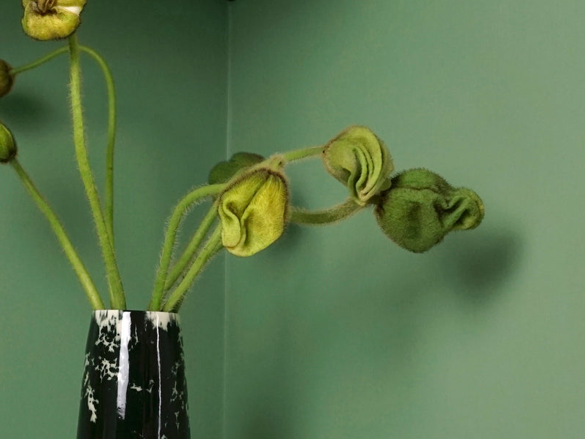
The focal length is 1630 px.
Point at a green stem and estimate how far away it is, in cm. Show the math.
Pixel: (89, 176)
Endpoints: (68, 38), (116, 306)
Size in the image = √((116 − 68)² + (306 − 38)²) = 272 px
True size ≈ 17.5 cm
Depth = focal length × true size / size in the image = 1630 × 17.5 / 272 = 104.9 cm
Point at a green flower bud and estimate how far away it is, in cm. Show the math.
Pixel: (425, 209)
Endpoints: (375, 212), (483, 206)
Size in the image = √((483 − 375)² + (212 − 206)²) = 108 px
True size ≈ 6.5 cm
Depth = focal length × true size / size in the image = 1630 × 6.5 / 108 = 98.1 cm
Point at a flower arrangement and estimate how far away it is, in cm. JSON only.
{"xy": [230, 181], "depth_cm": 96.7}
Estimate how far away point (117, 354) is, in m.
1.00
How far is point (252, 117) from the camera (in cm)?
126.4
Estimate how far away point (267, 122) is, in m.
1.24
